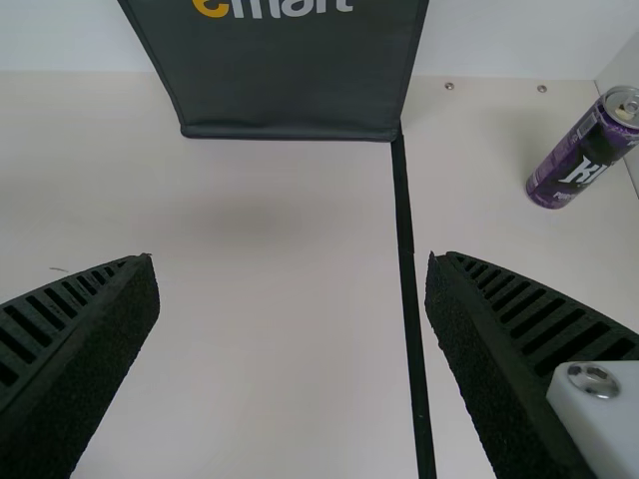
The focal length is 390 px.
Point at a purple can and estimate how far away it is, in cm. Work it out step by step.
Position in the image: (604, 135)
Opposite edges: (570, 131), (609, 166)
Apparent size = √((609 − 570)² + (166 − 131)²) = 52 px
True size ≈ 5.3 cm
Depth = focal length × true size / apparent size = 390 × 5.3 / 52 = 39.8 cm
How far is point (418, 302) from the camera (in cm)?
44.4
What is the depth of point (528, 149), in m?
0.539
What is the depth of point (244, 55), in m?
0.427
